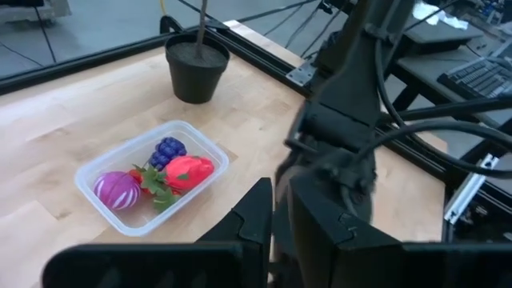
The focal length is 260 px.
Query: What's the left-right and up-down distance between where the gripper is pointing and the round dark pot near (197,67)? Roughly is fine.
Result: Before approaching the round dark pot, the arm must first move 119 mm left and 30 mm up.
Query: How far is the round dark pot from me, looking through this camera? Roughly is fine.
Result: Looking through the camera, the round dark pot is about 456 mm away.
